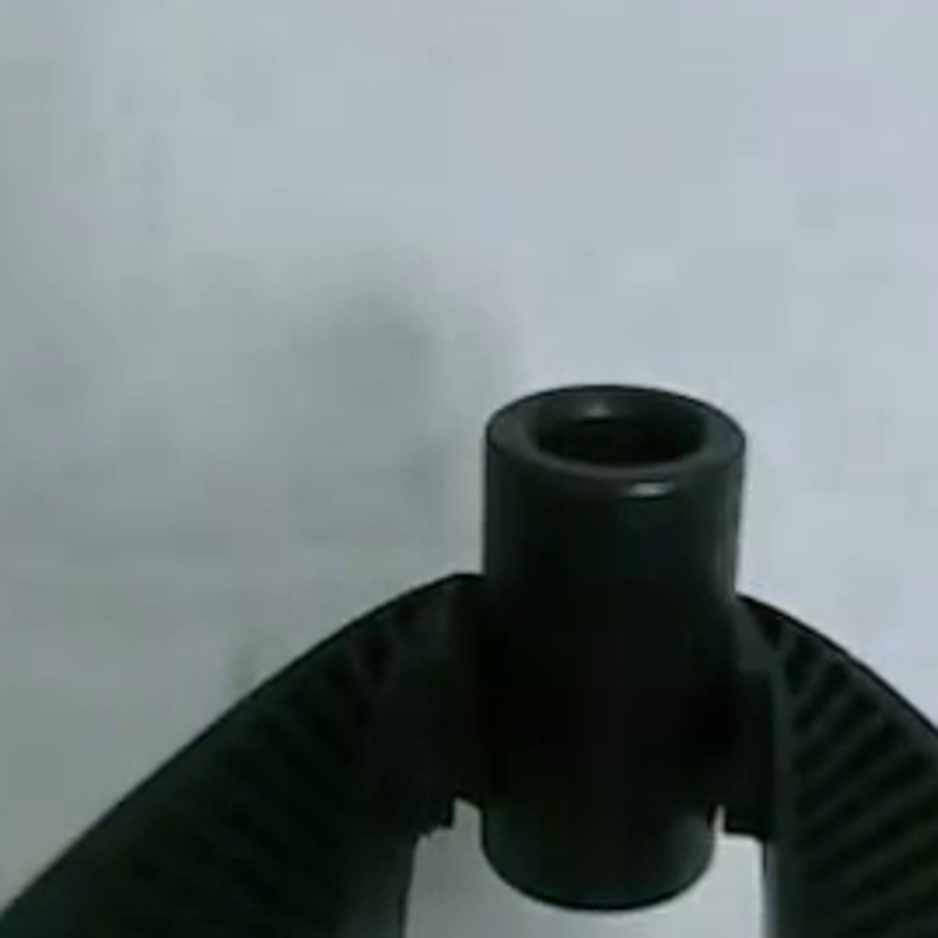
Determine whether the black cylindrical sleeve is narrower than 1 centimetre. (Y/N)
N
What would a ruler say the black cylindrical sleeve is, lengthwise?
I'd say 4.3 centimetres.
